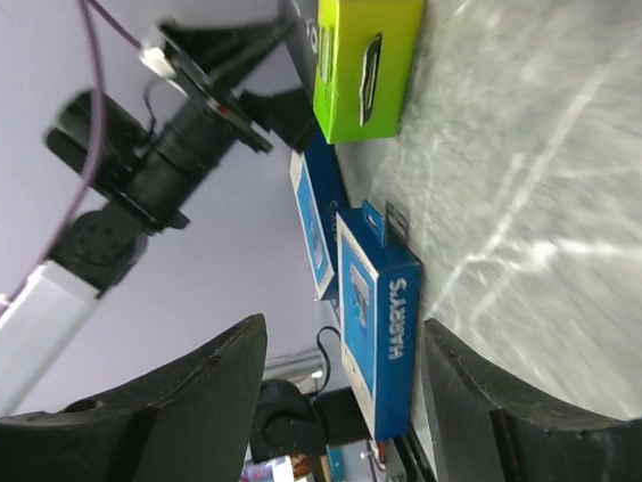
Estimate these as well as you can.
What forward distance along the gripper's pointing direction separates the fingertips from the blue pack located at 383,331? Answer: 11.0 centimetres
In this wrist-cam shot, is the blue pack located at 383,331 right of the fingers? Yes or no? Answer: yes
